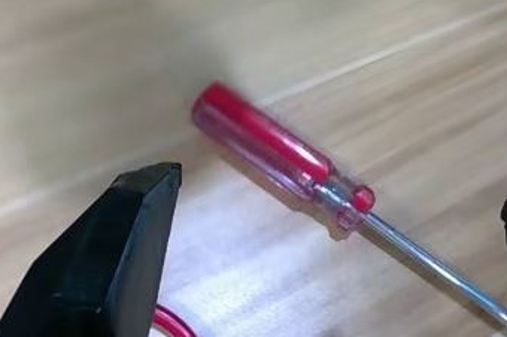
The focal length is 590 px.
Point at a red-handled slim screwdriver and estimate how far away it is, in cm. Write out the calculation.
Pixel: (221, 114)
Edge pixels: (346, 230), (372, 192)
Apparent size = √((372 - 346)² + (230 - 192)²) = 46 px
True size ≈ 1.9 cm
Distance from the camera = focal length · true size / apparent size = 590 · 1.9 / 46 = 24.4 cm
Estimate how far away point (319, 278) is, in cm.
24.3
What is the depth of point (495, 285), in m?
0.255
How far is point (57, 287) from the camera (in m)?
0.081
